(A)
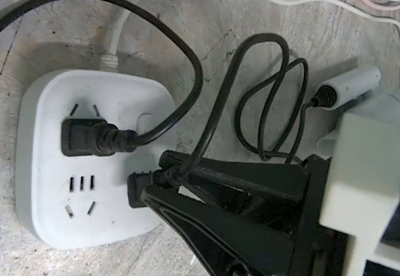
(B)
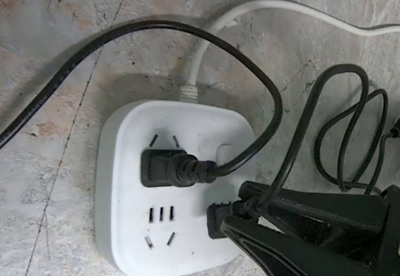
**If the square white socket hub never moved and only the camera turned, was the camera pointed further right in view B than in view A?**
no

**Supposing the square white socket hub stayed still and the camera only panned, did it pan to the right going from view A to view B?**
no

